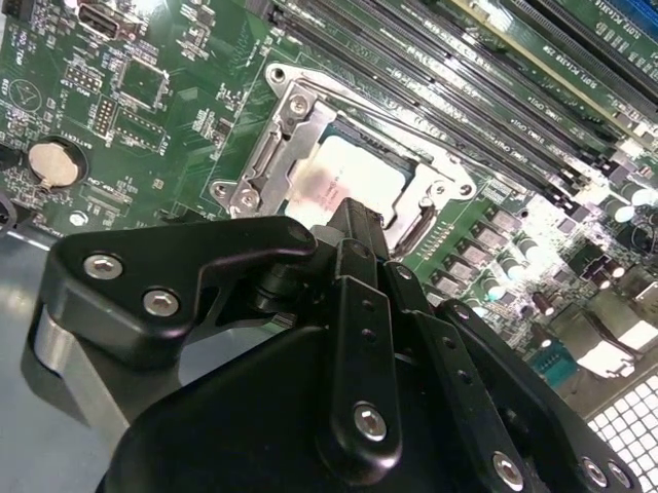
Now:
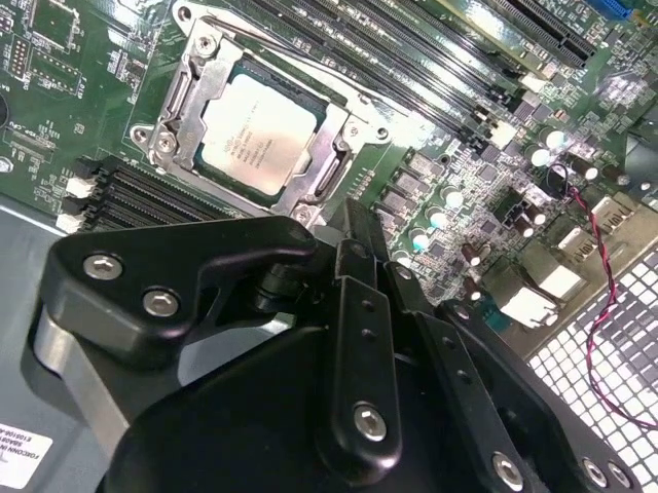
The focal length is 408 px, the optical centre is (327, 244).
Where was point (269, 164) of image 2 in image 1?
hidden
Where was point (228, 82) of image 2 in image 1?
[319, 142]
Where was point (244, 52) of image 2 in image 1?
[337, 114]
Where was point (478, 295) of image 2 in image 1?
[548, 342]
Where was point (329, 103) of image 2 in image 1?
[419, 162]
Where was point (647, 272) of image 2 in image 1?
out of view
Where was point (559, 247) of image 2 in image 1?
[636, 298]
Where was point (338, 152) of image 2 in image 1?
[422, 208]
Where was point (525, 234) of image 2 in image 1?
[602, 286]
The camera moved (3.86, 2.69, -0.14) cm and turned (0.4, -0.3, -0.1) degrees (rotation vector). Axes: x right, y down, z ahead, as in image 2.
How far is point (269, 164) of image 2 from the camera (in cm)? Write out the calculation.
In image 1: hidden, so can't triangulate
Depth by eye ≈ 18.5 cm
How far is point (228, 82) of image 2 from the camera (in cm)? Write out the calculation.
In image 1: (319, 142)
Lens distortion: small
Corrected for the turn = (319, 142) rotated by (-0.4, 0.3, 0.1) degrees = (321, 145)
Disparity in x = 321 - 228 = 93 px
Pixels from centre = 321 - 327 = -6 px
Depth = (focal length * move right - pixels from centre * move ahead) / disparity = (408 * 3.86 - (-6) * (-0.14)) / 93 = (1574.88 - 0.84) / 93 = 1574.04 / 93 = 16.9 cm
